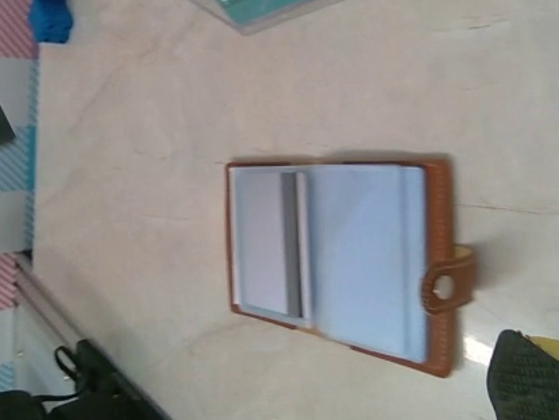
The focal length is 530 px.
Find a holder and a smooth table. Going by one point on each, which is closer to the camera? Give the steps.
Holder: at (346, 262), depth ≈ 28.4 cm
Smooth table: at (556, 45), depth ≈ 21.1 cm
Depths: 21.1 < 28.4
Answer: smooth table
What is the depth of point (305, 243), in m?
0.306
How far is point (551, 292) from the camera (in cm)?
21.8
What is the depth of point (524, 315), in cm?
22.7
